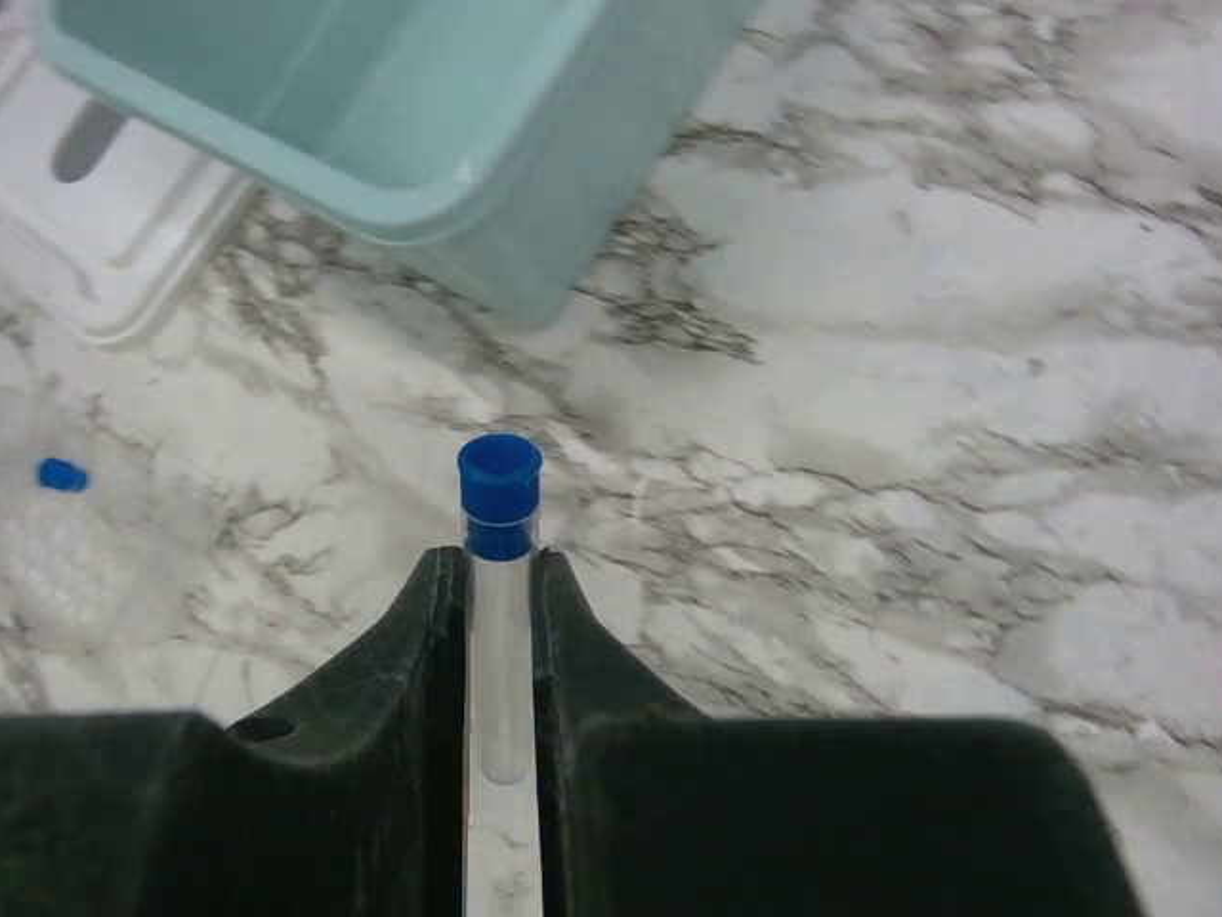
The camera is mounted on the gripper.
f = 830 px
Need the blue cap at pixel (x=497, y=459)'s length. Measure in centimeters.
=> around 2.0 cm
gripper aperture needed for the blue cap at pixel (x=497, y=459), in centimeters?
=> around 1.2 cm
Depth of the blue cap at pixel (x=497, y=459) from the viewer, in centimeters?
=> around 12.8 cm
